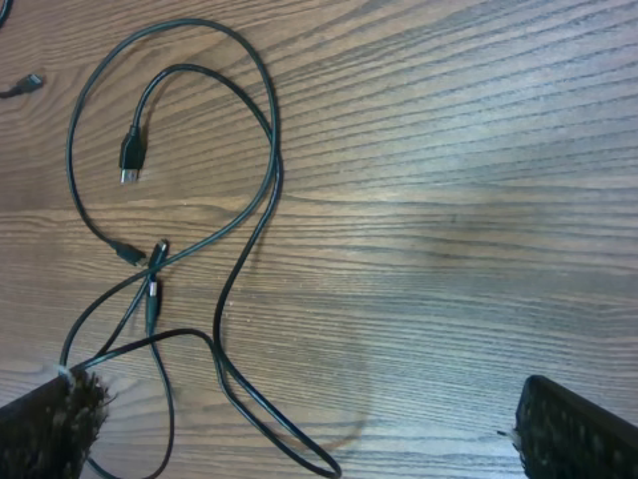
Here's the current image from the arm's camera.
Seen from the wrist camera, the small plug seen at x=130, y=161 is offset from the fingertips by 0.153 m to the left.
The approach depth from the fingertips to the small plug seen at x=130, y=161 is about 0.274 m.
